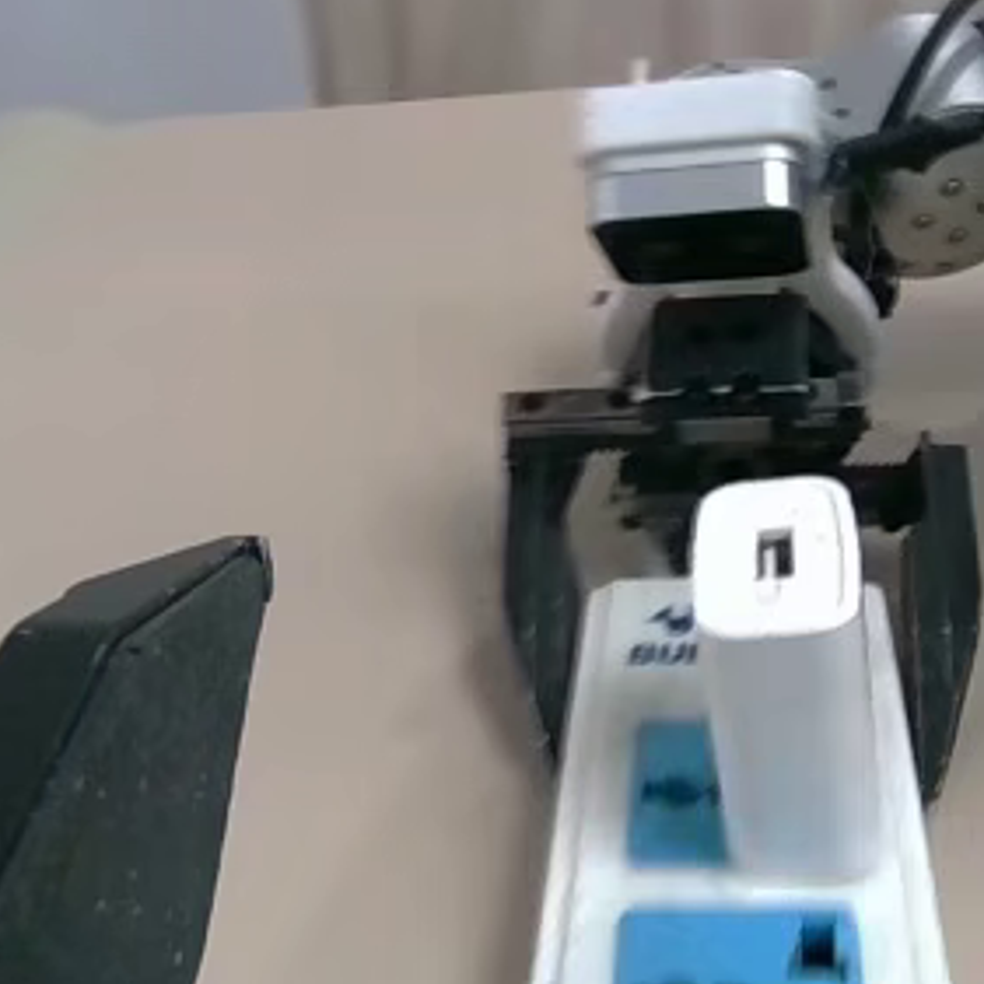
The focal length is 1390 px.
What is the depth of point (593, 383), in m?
0.43
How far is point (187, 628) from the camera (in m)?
0.09
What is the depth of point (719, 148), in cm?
25.5
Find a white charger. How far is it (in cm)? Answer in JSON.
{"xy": [775, 544], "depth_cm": 19.7}
